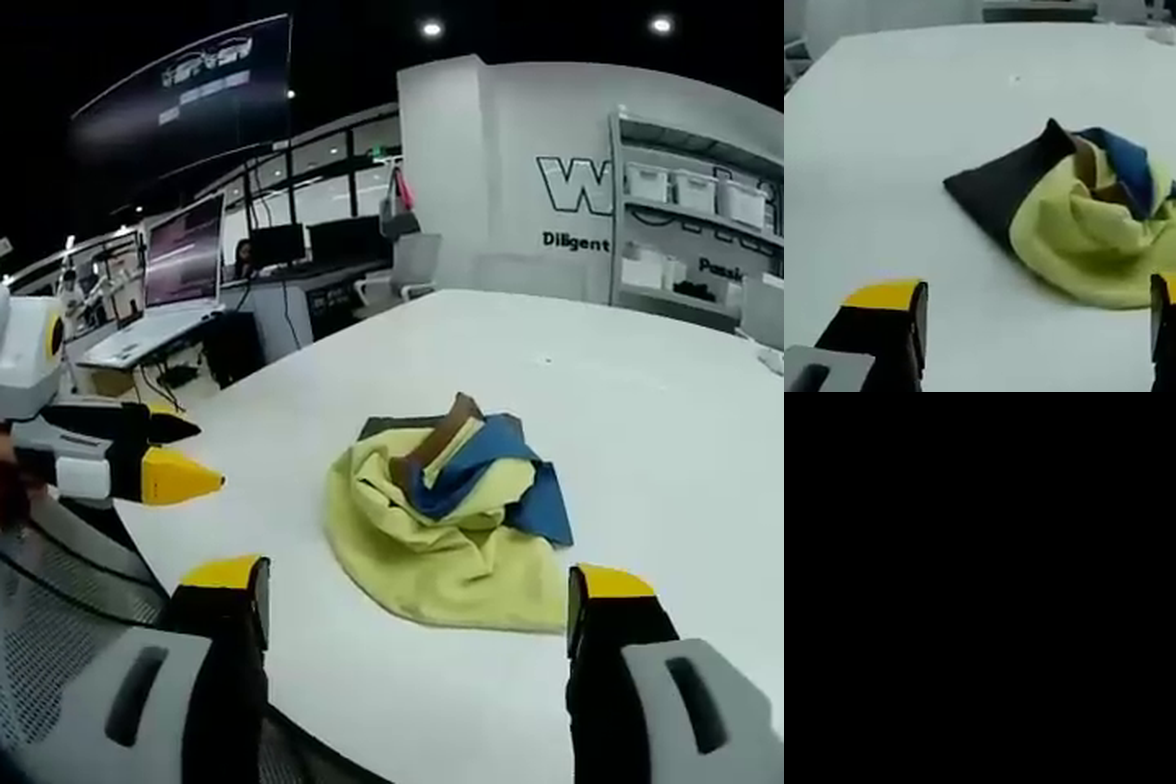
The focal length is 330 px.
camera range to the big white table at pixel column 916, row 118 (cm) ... 46.7
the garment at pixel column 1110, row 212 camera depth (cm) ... 21.8
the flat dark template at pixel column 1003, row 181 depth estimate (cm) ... 32.7
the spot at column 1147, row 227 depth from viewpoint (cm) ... 25.5
